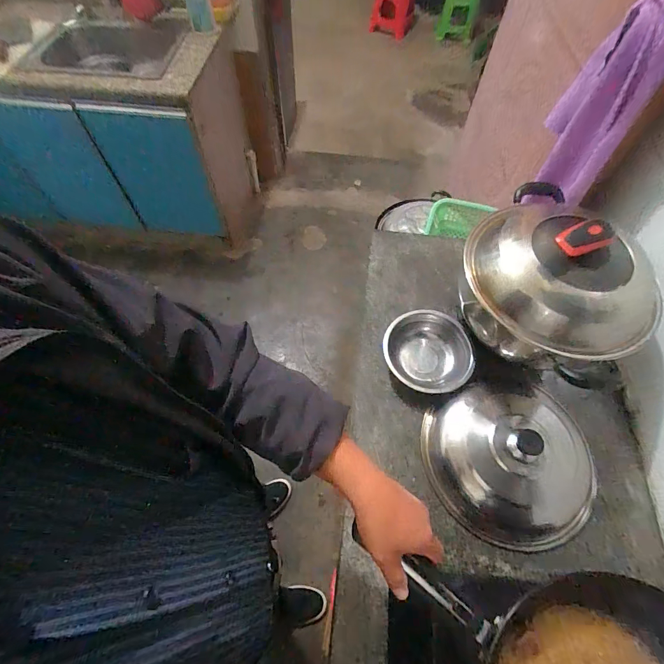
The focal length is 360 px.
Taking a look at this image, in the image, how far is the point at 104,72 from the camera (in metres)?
1.131

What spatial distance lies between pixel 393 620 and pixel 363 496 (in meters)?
0.357

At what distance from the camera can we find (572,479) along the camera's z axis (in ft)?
2.022

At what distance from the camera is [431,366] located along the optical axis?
771 millimetres

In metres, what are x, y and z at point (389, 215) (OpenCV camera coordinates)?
(0.225, -0.454, 1.414)

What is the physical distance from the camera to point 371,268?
2.947 feet

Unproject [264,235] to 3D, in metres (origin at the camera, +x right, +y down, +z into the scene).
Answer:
(-0.354, -0.504, 1.891)

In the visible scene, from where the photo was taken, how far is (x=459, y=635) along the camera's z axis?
52.2 centimetres

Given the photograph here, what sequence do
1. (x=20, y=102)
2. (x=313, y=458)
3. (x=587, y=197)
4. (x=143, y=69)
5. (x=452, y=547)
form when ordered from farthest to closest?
1. (x=20, y=102)
2. (x=143, y=69)
3. (x=587, y=197)
4. (x=452, y=547)
5. (x=313, y=458)

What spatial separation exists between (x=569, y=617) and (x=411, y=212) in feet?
4.060

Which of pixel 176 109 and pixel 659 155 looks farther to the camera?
pixel 176 109

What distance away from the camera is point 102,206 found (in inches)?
62.42

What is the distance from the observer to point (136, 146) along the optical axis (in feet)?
4.673

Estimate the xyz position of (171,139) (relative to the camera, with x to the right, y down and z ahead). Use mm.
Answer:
(-614, -733, 1382)

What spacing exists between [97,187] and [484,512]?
1.787 m

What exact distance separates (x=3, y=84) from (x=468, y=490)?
1.834m

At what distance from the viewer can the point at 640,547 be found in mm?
626

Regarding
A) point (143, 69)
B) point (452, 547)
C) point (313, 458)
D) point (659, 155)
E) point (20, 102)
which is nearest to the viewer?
point (313, 458)

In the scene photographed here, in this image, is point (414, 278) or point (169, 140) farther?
point (169, 140)

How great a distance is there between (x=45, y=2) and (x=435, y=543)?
5.863 ft

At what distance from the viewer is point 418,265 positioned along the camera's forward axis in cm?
91.5

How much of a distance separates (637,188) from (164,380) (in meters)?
0.931
